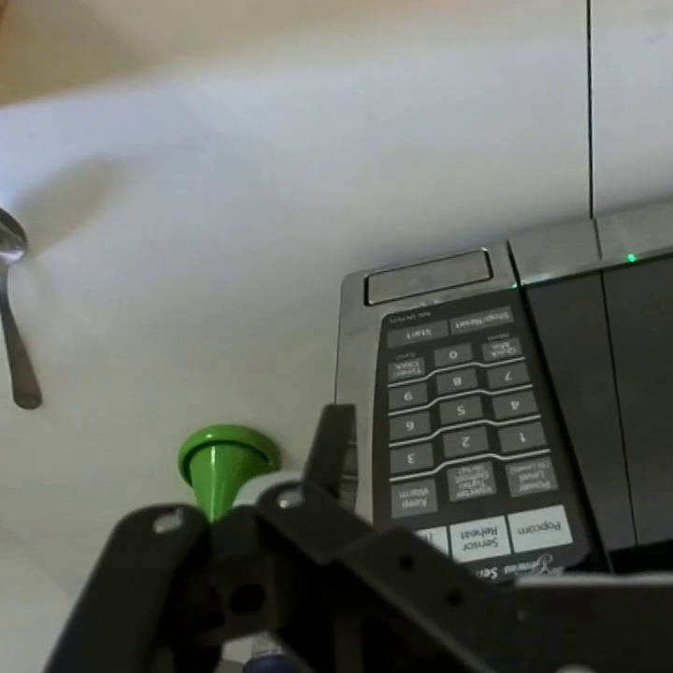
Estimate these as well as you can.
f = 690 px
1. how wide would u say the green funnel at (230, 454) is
About 58 millimetres
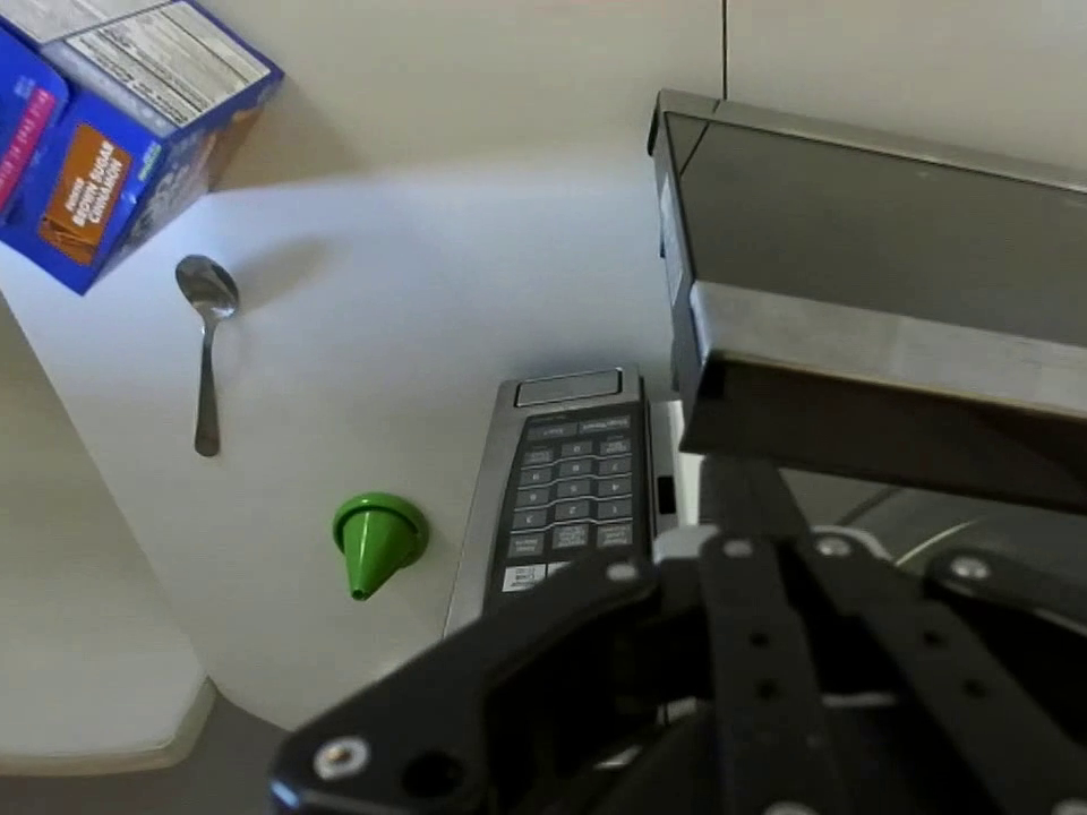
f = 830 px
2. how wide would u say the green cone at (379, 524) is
About 61 millimetres
